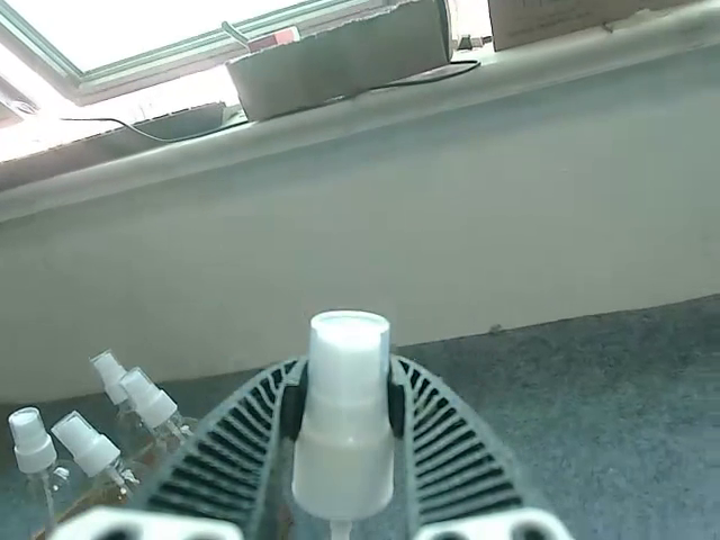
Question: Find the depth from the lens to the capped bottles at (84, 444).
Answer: Estimated at 32.3 centimeters.

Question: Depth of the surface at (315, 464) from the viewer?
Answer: Estimated at 12.2 centimeters.

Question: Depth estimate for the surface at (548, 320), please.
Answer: Around 50.9 centimeters.

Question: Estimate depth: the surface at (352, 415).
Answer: That's 12.0 centimeters.

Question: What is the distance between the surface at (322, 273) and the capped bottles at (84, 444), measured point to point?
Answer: Just about 26.2 centimeters.

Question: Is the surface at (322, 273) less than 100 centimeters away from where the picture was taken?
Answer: Yep.

